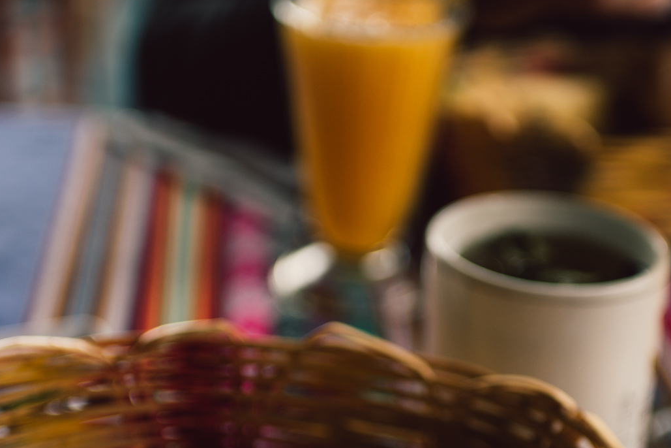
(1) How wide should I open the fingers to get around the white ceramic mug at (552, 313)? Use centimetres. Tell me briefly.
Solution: Around 9.8 cm, I'd say.
